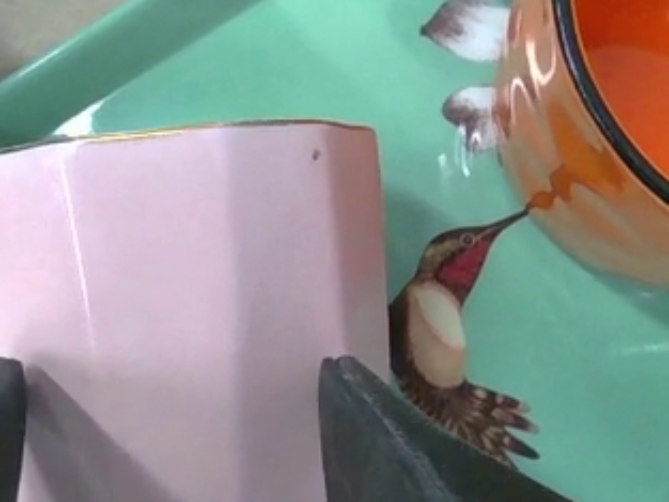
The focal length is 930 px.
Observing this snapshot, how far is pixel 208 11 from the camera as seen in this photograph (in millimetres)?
225

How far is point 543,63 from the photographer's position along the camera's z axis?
6.06 inches

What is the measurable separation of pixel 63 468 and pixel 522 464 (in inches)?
4.59

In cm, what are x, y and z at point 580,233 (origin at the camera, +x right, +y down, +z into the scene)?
(4.8, -0.3, 19.8)

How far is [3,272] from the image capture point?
0.471ft

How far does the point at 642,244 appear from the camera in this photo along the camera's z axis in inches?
6.75

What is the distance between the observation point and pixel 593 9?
218 millimetres

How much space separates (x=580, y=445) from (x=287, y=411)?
0.10 meters

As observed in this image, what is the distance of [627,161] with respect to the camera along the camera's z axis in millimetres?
138

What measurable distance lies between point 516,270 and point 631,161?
87 millimetres

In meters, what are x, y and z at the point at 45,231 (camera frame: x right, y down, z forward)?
(-0.045, -0.003, 0.140)

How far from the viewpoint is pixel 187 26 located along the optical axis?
22.5 cm

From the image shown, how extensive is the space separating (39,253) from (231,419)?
1.56 inches

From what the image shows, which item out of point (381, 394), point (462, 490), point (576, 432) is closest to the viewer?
point (462, 490)

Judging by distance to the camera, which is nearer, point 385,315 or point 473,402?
point 385,315

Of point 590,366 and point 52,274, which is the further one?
point 590,366

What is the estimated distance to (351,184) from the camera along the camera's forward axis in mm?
156

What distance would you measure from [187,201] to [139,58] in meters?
0.10

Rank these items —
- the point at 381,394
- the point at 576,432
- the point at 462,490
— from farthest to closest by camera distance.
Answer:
the point at 576,432 > the point at 381,394 > the point at 462,490

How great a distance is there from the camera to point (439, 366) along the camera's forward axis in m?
0.22

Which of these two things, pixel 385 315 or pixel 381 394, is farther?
pixel 385 315

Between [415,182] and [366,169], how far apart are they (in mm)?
64

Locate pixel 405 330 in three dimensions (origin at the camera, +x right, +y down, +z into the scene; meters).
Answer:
(0.016, 0.019, 0.223)
